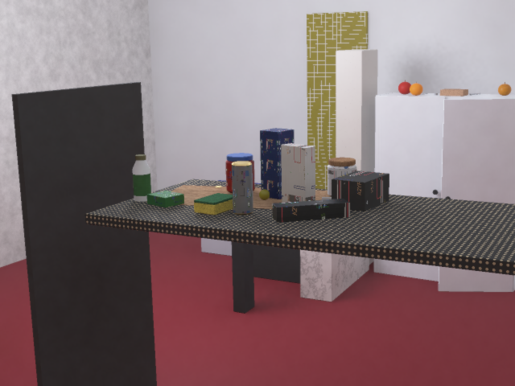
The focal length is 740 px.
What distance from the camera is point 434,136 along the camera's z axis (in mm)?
3783

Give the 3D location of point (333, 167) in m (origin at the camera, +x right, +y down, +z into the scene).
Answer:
(0.212, -0.071, 2.053)

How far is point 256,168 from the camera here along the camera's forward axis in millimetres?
5124

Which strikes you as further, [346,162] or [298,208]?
[346,162]

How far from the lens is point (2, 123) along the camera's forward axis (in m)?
4.28

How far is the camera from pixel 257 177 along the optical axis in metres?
5.13

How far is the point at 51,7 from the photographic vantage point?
14.837 feet

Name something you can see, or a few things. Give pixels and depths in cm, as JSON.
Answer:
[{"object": "box", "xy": [165, 199], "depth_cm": 198.8}]

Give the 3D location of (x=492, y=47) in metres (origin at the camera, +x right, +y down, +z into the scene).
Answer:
(1.335, -0.826, 4.186)

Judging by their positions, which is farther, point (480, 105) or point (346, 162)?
point (480, 105)

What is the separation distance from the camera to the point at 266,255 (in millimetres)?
3999

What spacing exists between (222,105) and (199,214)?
332.0cm

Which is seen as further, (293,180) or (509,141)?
(509,141)

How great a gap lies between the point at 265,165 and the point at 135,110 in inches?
23.15

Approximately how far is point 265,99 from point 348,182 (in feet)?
10.29

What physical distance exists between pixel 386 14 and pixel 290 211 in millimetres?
2959

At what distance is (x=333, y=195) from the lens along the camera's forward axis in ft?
6.38

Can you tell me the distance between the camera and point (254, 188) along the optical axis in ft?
7.16
